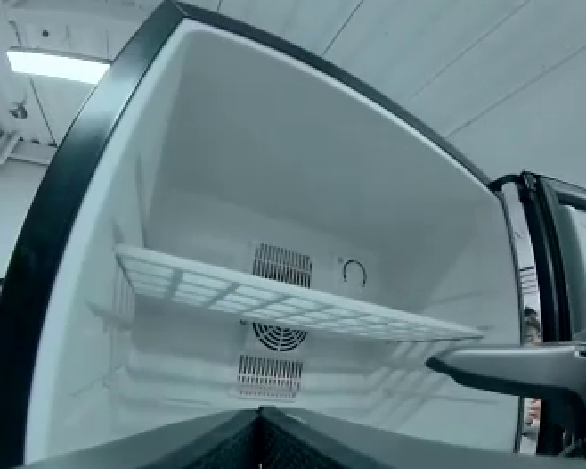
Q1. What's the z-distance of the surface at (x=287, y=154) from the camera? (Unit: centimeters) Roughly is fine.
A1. 27 centimeters

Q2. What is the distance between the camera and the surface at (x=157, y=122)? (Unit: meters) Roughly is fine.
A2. 0.16 meters

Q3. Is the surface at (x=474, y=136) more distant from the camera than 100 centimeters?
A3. yes

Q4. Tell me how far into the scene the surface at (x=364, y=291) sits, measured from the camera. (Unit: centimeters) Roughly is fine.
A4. 42 centimeters

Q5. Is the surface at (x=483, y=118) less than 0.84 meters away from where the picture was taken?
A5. no

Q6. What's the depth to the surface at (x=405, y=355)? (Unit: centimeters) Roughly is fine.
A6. 35 centimeters

